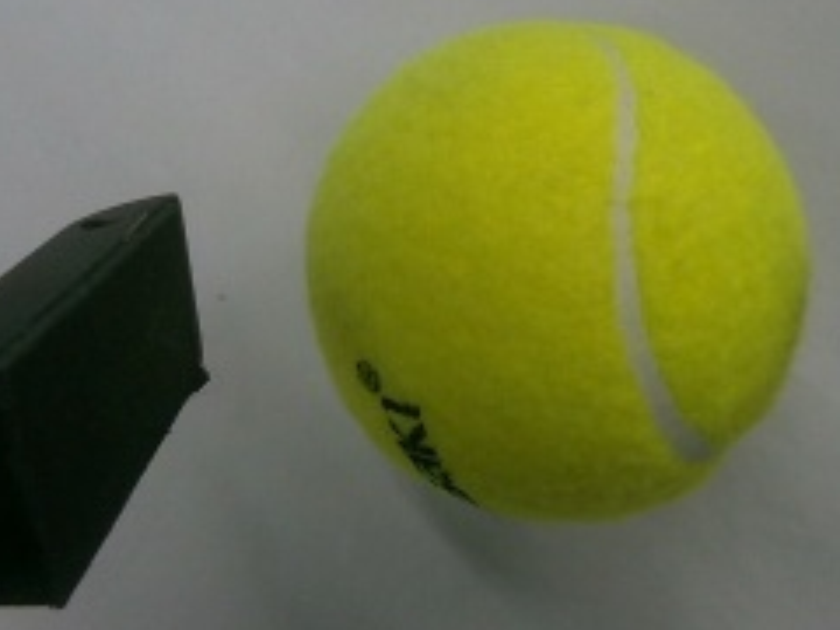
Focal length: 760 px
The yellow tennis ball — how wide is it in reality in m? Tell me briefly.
Close to 0.059 meters.

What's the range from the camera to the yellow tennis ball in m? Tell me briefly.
It's roughly 0.077 meters from the lens.

